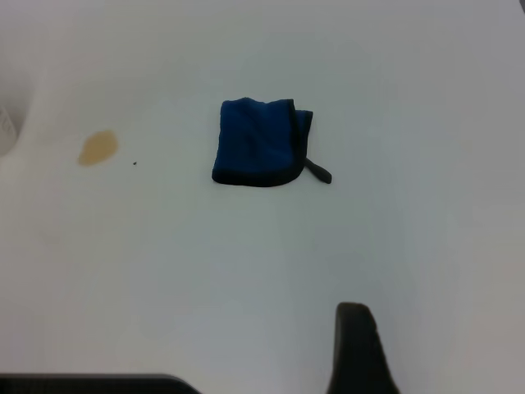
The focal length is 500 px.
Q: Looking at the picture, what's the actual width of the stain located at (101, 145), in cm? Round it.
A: About 5cm
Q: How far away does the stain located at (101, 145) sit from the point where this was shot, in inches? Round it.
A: About 24in
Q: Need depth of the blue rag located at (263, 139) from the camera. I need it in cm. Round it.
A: About 59cm
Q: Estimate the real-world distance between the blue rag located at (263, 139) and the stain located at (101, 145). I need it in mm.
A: About 201mm
